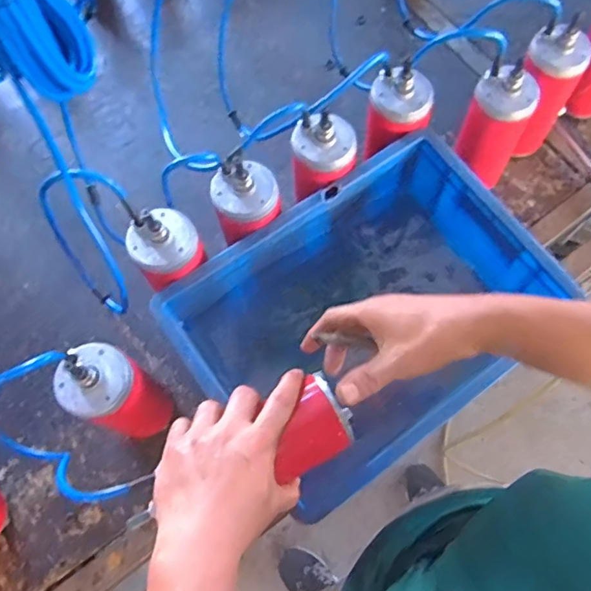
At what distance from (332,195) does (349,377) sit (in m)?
0.271

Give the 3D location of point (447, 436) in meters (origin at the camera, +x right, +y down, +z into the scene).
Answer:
(0.407, 0.379, 1.326)

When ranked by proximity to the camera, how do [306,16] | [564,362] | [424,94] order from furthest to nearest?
[306,16] > [424,94] > [564,362]

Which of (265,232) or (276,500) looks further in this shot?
(265,232)

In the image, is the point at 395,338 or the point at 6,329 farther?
the point at 6,329

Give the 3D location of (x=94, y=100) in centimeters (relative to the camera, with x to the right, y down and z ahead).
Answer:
(-30.8, -29.7, 86.4)

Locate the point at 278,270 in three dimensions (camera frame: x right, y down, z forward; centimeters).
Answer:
(-2.2, -3.0, 70.3)

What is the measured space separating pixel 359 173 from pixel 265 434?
354 millimetres

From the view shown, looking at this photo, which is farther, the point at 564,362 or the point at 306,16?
the point at 306,16

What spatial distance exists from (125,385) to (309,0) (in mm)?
715

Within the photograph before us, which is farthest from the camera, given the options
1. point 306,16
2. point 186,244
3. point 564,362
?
point 306,16

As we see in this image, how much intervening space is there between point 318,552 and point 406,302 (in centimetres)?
103.4

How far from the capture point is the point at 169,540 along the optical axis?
36.5 centimetres

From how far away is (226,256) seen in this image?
24.13 inches

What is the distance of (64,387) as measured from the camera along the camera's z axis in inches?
20.30

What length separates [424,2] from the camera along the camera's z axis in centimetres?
90.9

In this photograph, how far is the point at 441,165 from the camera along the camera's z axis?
64.9 centimetres

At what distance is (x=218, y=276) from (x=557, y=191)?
20.88 inches

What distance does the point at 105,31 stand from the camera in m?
0.912

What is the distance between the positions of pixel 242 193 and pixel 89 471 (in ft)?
1.276

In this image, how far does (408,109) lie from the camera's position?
2.066 feet

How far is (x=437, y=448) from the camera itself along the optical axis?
1.321 m

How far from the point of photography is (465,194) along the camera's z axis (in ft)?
2.086
